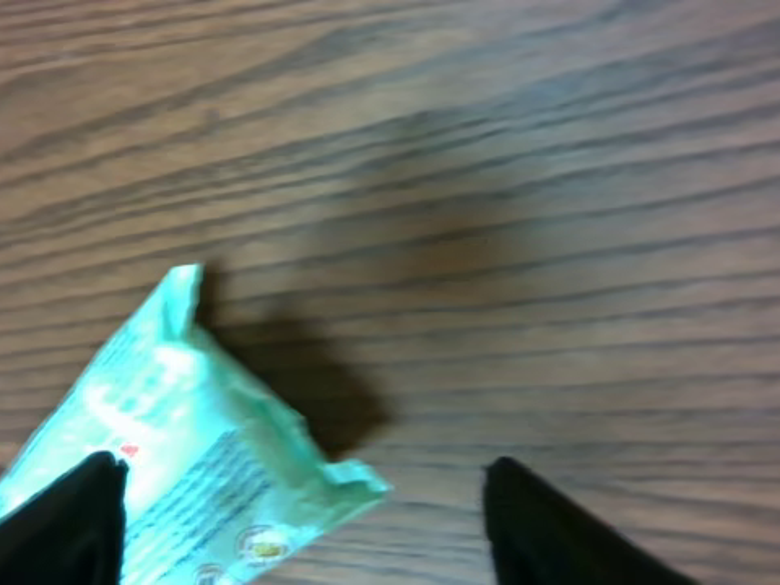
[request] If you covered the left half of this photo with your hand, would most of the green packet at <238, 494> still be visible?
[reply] no
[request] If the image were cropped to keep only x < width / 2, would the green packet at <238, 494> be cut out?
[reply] no
